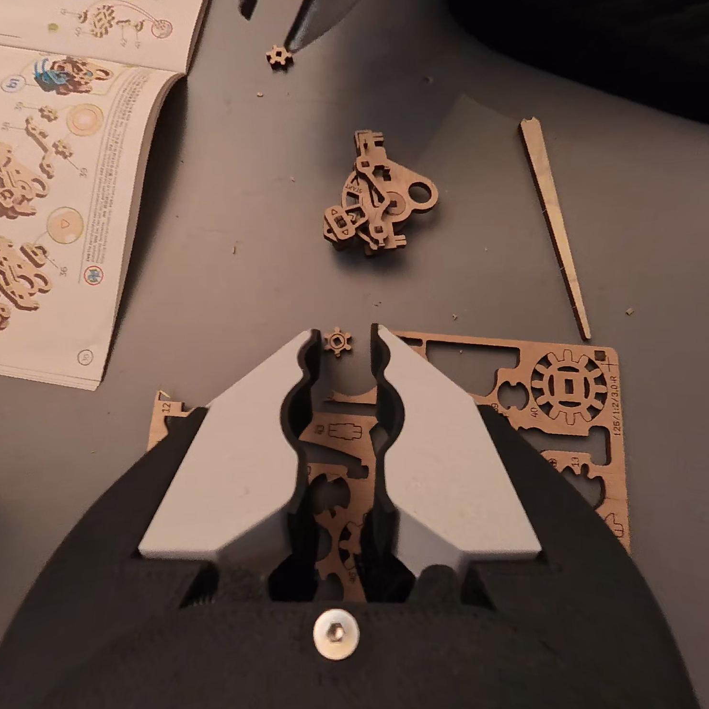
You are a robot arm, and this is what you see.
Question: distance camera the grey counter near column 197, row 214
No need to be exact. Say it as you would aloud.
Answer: Seventeen centimetres.

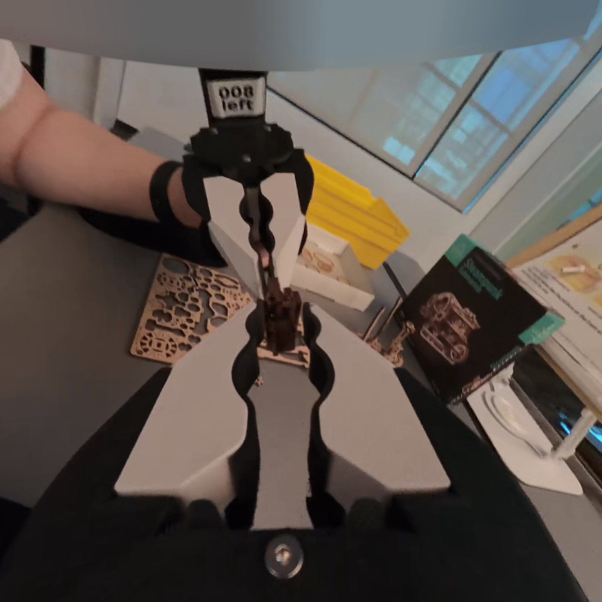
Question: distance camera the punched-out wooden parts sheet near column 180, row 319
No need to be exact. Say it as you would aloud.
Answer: Thirty-two centimetres.

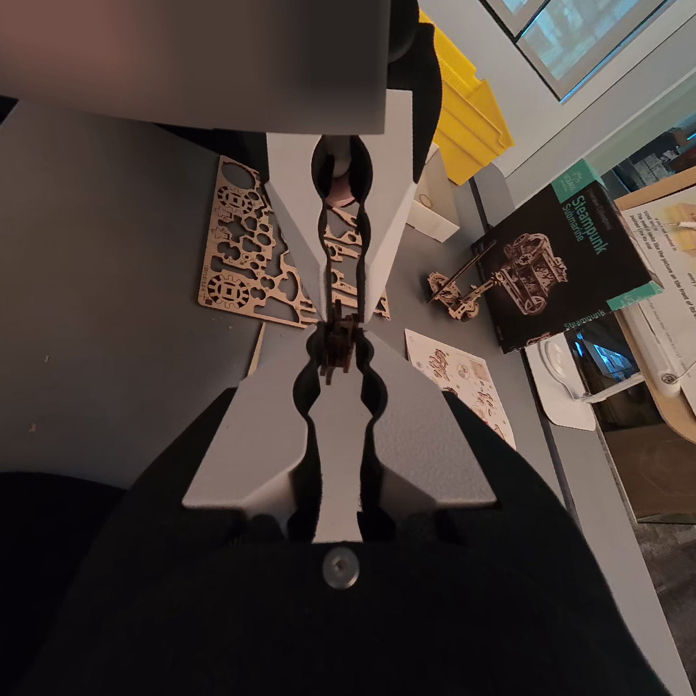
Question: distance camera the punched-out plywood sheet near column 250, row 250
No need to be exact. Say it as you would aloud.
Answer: Twenty-seven centimetres.

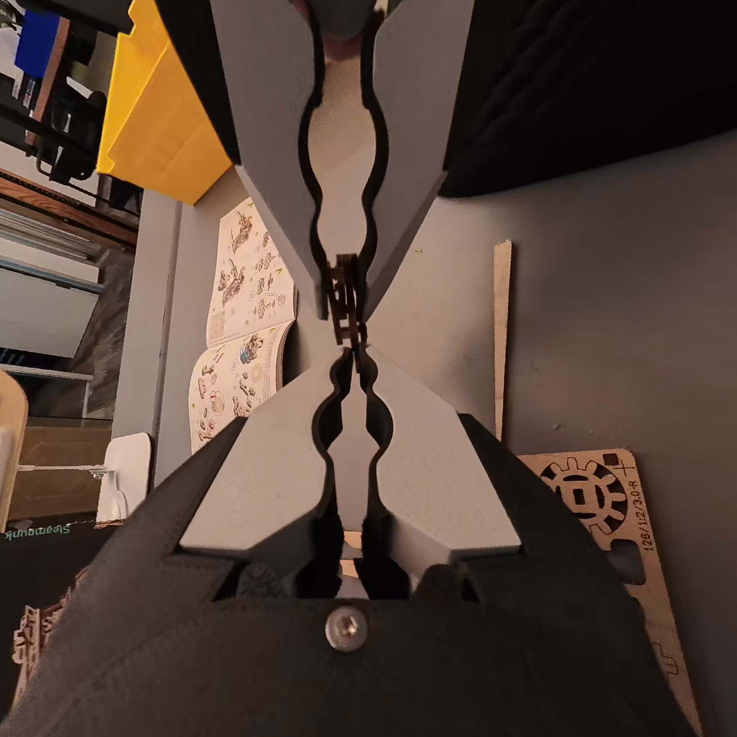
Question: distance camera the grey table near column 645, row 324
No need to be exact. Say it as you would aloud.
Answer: Fourteen centimetres.

